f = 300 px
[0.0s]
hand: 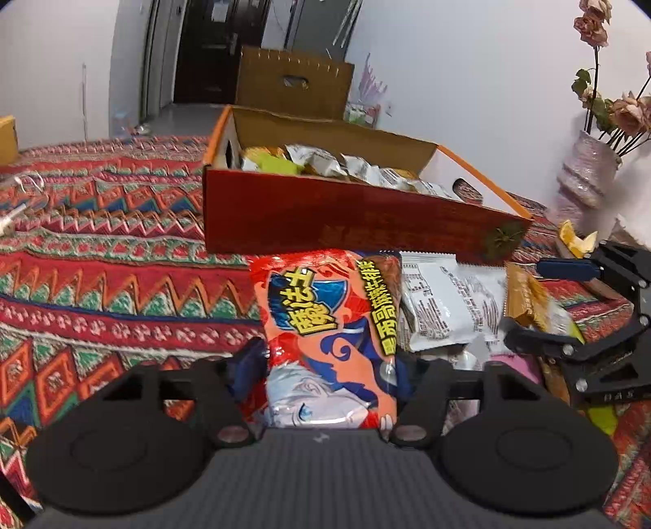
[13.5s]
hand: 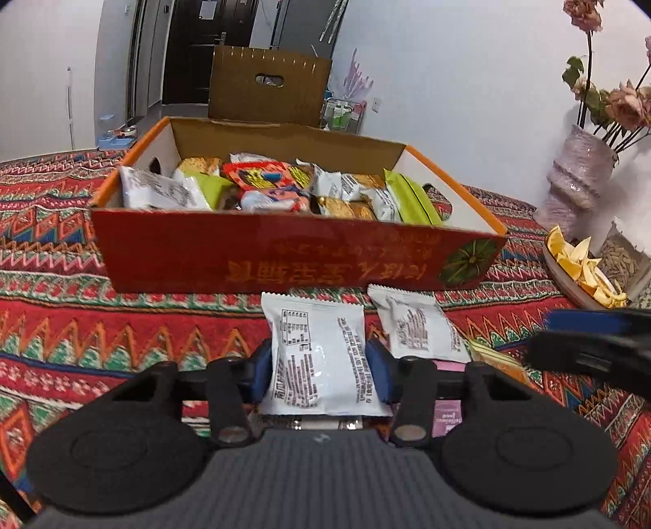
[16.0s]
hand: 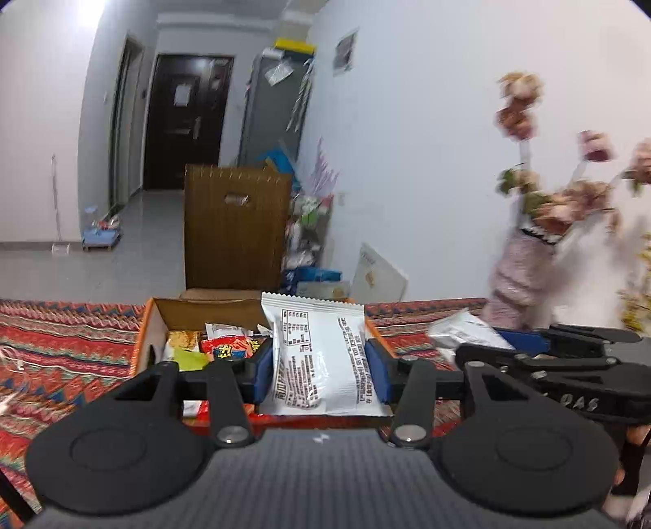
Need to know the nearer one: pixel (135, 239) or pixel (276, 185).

Pixel (276, 185) sits closer.

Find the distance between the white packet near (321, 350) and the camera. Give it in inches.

Maybe 5.7 inches.

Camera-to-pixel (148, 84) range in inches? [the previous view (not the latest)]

112.9 inches, roughly.

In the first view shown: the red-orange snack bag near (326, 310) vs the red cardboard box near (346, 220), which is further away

the red cardboard box

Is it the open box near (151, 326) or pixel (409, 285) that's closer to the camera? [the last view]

The open box near (151, 326) is nearer.

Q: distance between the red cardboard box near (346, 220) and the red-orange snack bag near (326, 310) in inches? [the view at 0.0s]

That's roughly 3.9 inches.

